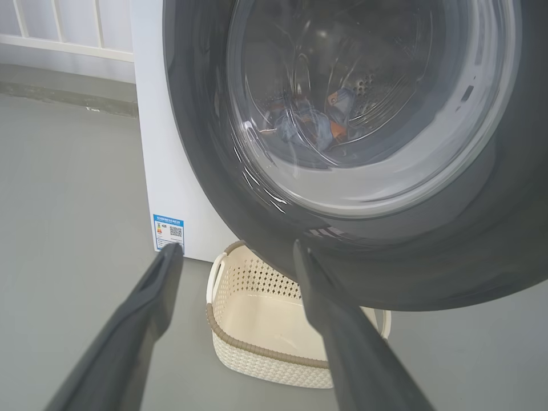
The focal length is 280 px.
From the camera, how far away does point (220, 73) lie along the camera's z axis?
1.297 ft

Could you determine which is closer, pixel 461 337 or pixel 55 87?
pixel 461 337

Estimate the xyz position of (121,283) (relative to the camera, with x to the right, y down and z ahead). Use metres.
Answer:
(-0.314, 0.161, 0.555)

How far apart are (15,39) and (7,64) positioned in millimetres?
206

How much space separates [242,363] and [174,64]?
442 mm

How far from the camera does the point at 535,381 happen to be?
0.587 m

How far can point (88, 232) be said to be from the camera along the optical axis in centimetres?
63.7

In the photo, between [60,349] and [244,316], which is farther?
[244,316]

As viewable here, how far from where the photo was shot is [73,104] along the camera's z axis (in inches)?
43.66

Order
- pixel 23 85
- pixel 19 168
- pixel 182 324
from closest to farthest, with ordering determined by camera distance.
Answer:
pixel 182 324, pixel 19 168, pixel 23 85

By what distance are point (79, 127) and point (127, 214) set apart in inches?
22.93

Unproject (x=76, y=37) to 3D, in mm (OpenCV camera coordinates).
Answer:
(-829, -709, 1069)

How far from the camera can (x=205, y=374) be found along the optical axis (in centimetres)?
46.8

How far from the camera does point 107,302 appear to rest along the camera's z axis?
0.517 m

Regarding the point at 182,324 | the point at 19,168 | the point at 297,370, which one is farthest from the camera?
the point at 19,168

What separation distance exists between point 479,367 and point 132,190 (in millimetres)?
911

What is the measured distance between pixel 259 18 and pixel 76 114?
1076 mm

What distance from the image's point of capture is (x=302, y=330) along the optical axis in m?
0.575

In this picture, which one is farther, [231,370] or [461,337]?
[461,337]

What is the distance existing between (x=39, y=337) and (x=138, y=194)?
420 millimetres

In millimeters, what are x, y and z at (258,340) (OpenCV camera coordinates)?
(-31, 256, 541)

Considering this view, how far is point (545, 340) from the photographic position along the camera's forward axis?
678 mm

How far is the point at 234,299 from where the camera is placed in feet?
1.933
